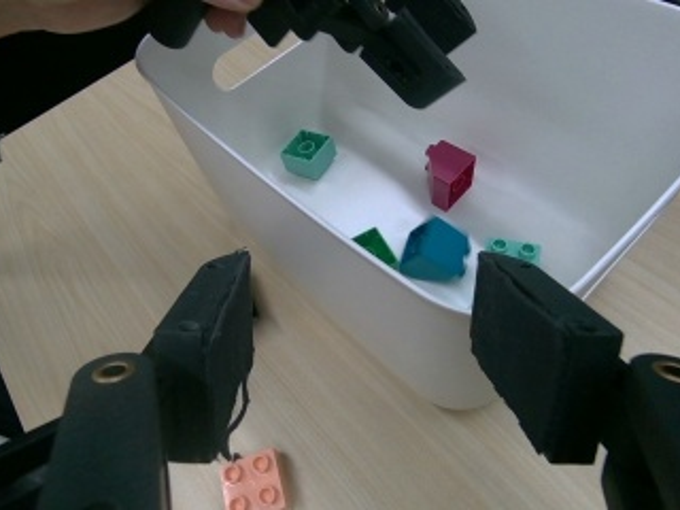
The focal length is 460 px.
- the surface at (x=523, y=28)–the pink brick at (x=253, y=483) distance (cm): 29.2
- the dark red brick at (x=449, y=173) vs the pink brick at (x=253, y=483) closest: pink brick
- depth reading for the surface at (x=664, y=234) (cm): 31.3
- depth to the surface at (x=226, y=94) (cm): 31.6
- the surface at (x=387, y=90) distance from viewpoint (cm): 37.4
- the surface at (x=239, y=183) range from camera (cm): 22.7
